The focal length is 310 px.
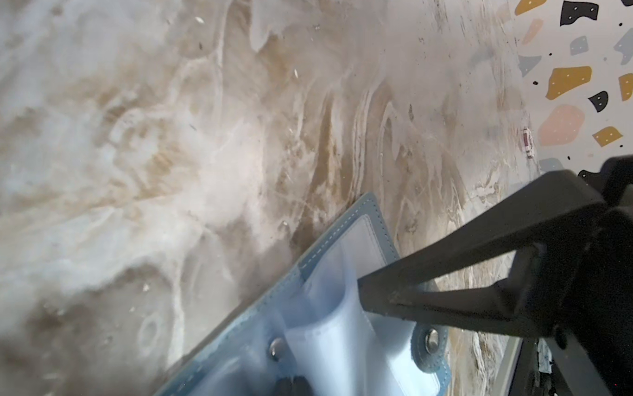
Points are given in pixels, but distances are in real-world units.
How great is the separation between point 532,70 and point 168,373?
633 mm

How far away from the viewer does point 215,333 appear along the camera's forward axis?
0.274ft

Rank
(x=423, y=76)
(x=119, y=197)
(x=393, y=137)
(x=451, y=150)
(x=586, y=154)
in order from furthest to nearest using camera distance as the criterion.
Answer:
(x=586, y=154) > (x=451, y=150) > (x=423, y=76) > (x=393, y=137) > (x=119, y=197)

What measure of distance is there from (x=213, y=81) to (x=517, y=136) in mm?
422

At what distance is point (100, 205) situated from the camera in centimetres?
6.8

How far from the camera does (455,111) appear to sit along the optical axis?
0.255 meters

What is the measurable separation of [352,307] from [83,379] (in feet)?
0.292

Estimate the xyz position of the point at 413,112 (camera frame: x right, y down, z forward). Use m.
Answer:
(0.058, -0.048, 0.198)

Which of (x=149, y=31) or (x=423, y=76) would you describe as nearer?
(x=149, y=31)

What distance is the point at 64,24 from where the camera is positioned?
0.224ft

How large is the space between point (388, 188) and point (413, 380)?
9.0 cm

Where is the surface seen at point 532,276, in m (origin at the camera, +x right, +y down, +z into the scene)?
(0.075, 0.026, 0.114)

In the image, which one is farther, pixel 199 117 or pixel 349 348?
pixel 349 348

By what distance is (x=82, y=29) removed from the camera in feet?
0.232

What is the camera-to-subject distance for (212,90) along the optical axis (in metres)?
0.095

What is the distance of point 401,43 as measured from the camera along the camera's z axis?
0.649 feet

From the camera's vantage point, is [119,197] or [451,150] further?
[451,150]

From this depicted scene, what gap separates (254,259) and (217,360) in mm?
29

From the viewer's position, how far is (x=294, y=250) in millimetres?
110

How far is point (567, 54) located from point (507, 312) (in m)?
0.533

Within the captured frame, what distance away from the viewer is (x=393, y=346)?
14.4cm

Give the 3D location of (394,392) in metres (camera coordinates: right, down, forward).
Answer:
(0.034, 0.082, 0.138)

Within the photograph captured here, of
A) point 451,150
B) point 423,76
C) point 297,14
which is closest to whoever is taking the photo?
point 297,14
